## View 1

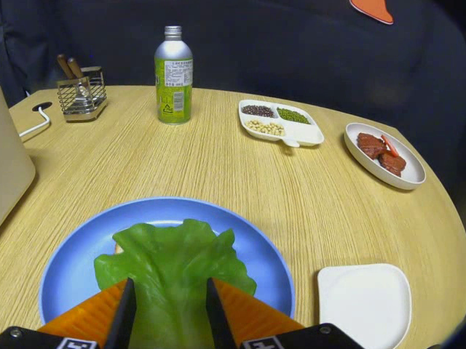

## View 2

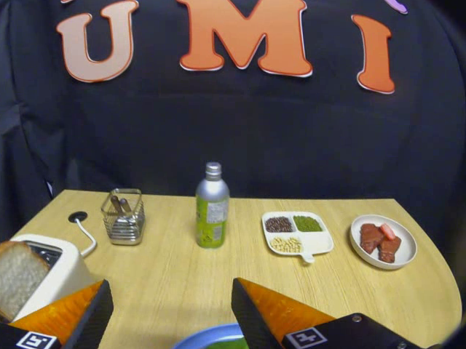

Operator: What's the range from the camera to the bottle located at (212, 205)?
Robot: 42.9 cm
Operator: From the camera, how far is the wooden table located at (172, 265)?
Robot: 41.5 cm
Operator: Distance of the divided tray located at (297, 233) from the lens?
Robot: 52.2 cm
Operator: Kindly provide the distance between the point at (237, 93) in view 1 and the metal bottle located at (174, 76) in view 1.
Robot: 27.5 cm
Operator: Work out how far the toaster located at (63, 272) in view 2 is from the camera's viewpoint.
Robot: 17.9 cm
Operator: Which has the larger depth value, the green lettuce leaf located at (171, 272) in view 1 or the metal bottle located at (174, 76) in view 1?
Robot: the metal bottle
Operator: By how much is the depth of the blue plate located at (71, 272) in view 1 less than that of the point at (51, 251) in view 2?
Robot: 5.8 cm
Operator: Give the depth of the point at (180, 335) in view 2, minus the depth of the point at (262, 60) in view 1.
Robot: -32.3 cm
